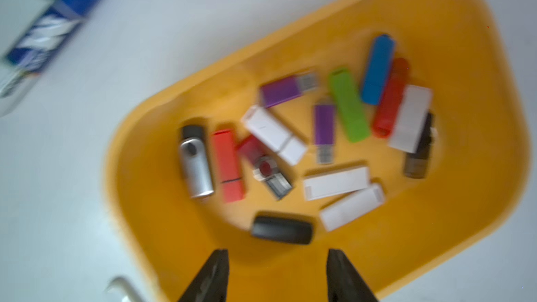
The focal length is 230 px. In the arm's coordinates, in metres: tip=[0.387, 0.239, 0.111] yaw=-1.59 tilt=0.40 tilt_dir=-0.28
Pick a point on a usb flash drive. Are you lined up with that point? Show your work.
Usb flash drive: at (288, 88)
Spot straight below the gripper: (259, 186)
Error right in the image ≈ 0.022 m
Error up in the image ≈ 0.074 m
Image right, in the arm's axes = (cos(yaw), sin(yaw)) = (cos(-1.59), sin(-1.59)) = (-0.019, -1.000)
Image up, in the arm's axes = (-sin(yaw), cos(yaw)) = (1.000, -0.019)
Move = error right × image right + error up × image up = 0.022 × (-0.019, -1.000) + 0.074 × (1.000, -0.019) = (0.074, -0.023) m
Target = tip + move = (0.387, 0.239) + (0.074, -0.023) = (0.461, 0.216) m
Distance to move = √(0.074² + (-0.023)²) = 0.077 m
Lined up (within 0.02 m)? 0.077 ≥ 0.02, so no
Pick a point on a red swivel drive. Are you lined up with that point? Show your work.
Red swivel drive: at (393, 93)
Spot straight below the gripper: (259, 186)
Error right in the image ≈ 0.107 m
Error up in the image ≈ 0.072 m
Image right, in the arm's axes = (cos(yaw), sin(yaw)) = (cos(-1.59), sin(-1.59)) = (-0.019, -1.000)
Image up, in the arm's axes = (-sin(yaw), cos(yaw)) = (1.000, -0.019)
Move = error right × image right + error up × image up = 0.107 × (-0.019, -1.000) + 0.072 × (1.000, -0.019) = (0.070, -0.108) m
Target = tip + move = (0.387, 0.239) + (0.070, -0.108) = (0.457, 0.131) m
Distance to move = √(0.070² + (-0.108)²) = 0.129 m
Lined up (within 0.02 m)? 0.129 ≥ 0.02, so no
